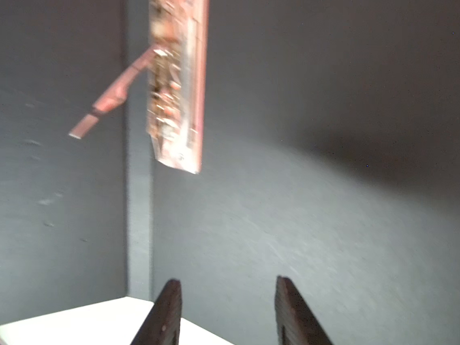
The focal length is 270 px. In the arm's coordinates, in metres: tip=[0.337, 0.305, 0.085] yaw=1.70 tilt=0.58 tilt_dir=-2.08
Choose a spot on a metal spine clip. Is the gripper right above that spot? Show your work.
Metal spine clip: at (178, 77)
Spot straight below the gripper: (277, 219)
Gap right in the picture ≈ -0.060 m
Gap up in the picture ≈ 0.074 m
Picture right, in the arm's axes = (cos(yaw), sin(yaw)) = (cos(1.70), sin(1.70)) = (-0.129, 0.992)
Picture up, in the arm's axes = (-sin(yaw), cos(yaw)) = (-0.992, -0.129)
Move = gap right × picture right + gap up × picture up = -0.060 × (-0.129, 0.992) + 0.074 × (-0.992, -0.129) = (-0.066, -0.069) m
New position = tip + move = (0.337, 0.305) + (-0.066, -0.069) = (0.271, 0.236) m
Length of the move = √((-0.066)² + (-0.069)²) = 0.095 m
Lined up (within 0.02 m)? 0.095 ≥ 0.02, so no
